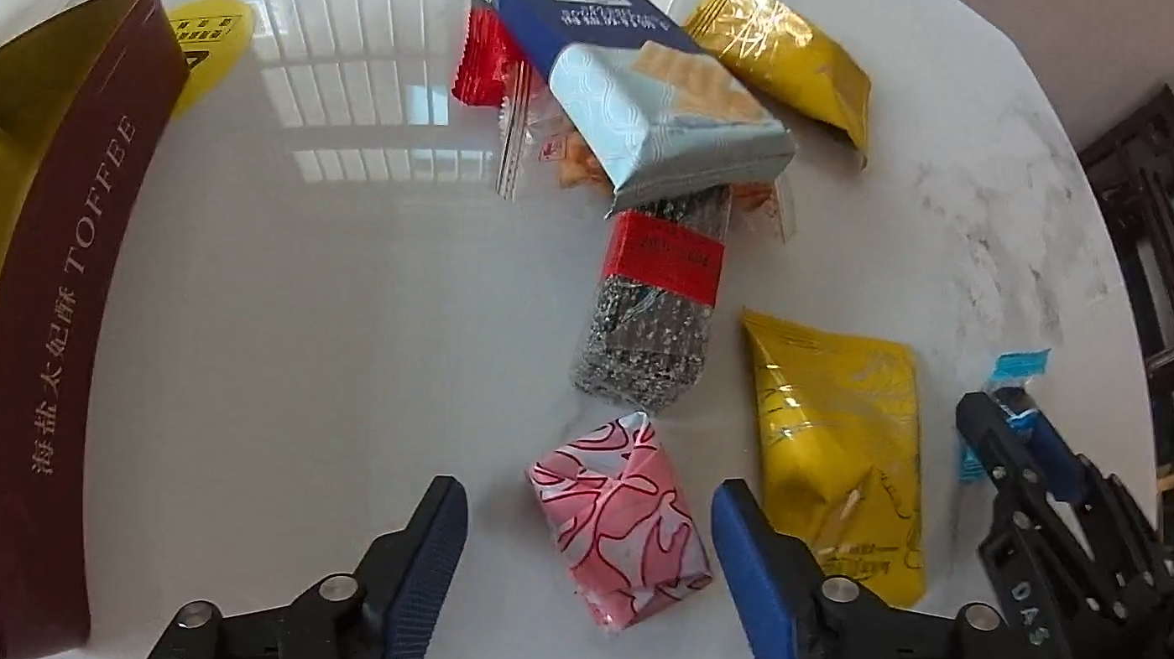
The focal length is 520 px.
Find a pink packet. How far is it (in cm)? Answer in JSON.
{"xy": [610, 497], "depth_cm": 10.9}
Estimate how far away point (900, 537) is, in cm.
12.7
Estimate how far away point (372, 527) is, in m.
0.120
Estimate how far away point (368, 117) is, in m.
0.155
